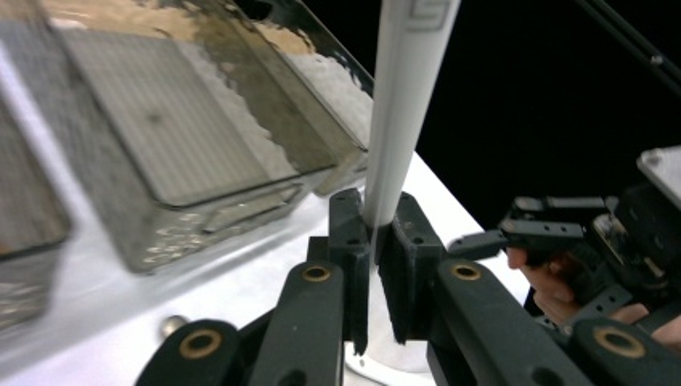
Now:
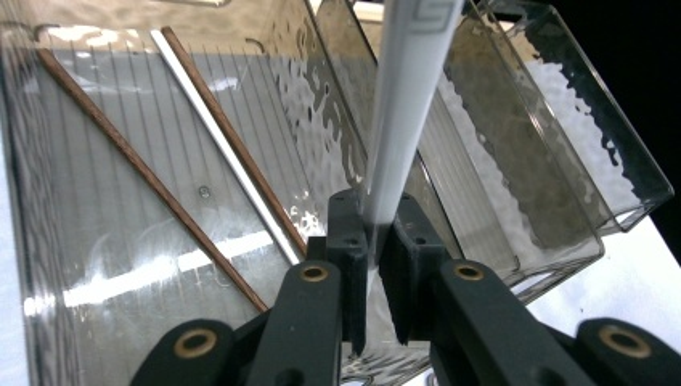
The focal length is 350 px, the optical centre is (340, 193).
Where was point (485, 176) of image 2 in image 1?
[245, 132]
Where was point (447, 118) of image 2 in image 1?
[202, 88]
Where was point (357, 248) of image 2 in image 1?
on the gripper
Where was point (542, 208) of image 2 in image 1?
[289, 143]
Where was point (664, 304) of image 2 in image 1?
[449, 233]
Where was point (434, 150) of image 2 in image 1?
[183, 112]
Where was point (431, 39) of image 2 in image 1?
on the gripper
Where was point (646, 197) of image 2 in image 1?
hidden
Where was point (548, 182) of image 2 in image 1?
[287, 117]
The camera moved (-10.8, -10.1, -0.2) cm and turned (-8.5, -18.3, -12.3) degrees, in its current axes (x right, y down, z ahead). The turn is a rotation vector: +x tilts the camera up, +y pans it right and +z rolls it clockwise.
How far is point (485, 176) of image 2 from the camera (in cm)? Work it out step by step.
Match in image 1: (245, 132)
Lens distortion: small
With the camera's turn undone = (245, 132) rotated by (8.5, 18.3, 12.3) degrees = (378, 72)
Parallax in x = 378 - 485 = -107 px
Pixels from centre = 378 - 340 = 38 px
Depth = (focal length · move right - pixels from centre · move ahead) / parallax = (350 · (-10.8) - 38 · (-0.2)) / (-107) = (-3780 - (-7.6)) / (-107) = -3772.4 / (-107) = 35.3 cm
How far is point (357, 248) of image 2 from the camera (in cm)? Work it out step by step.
Match in image 1: it moves with the camera, so can't triangulate
Depth ≈ 8.0 cm
